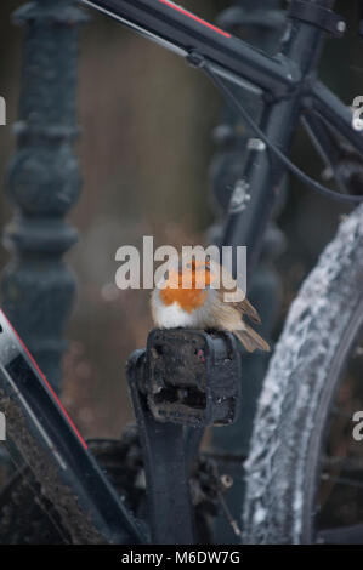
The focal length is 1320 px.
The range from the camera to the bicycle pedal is 1.21 m.
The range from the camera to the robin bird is 1.22 m.
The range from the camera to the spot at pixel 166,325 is 1.22 m.
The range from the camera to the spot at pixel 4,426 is 1.34 m.
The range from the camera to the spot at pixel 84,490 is 1.34 m.
